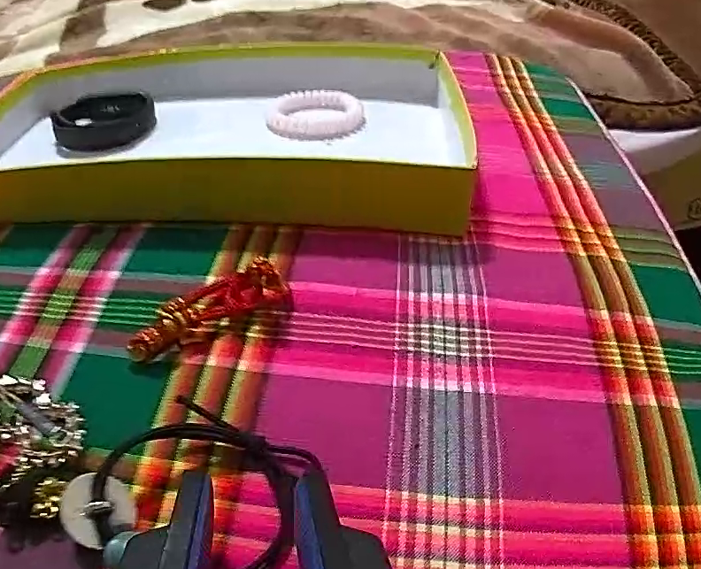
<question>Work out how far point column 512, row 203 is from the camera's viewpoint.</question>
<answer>24.8 cm</answer>
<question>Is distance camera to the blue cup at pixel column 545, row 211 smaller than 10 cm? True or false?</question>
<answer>not in frame</answer>
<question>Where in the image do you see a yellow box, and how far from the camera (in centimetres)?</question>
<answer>column 200, row 193, 22.0 cm</answer>
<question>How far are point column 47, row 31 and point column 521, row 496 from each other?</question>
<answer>92.2 cm</answer>
